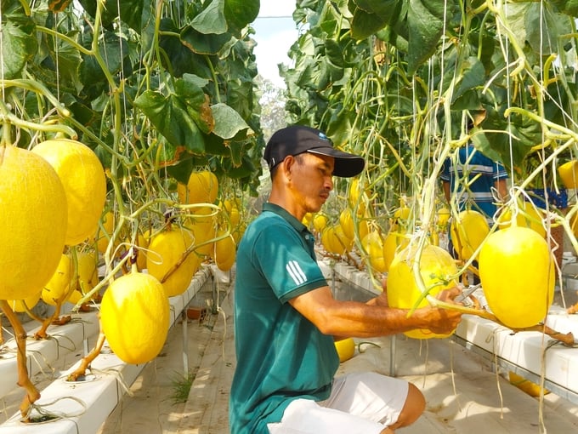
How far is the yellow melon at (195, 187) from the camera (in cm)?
253.7
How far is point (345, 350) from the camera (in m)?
3.805
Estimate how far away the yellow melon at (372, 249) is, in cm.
262.5
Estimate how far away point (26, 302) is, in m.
1.938
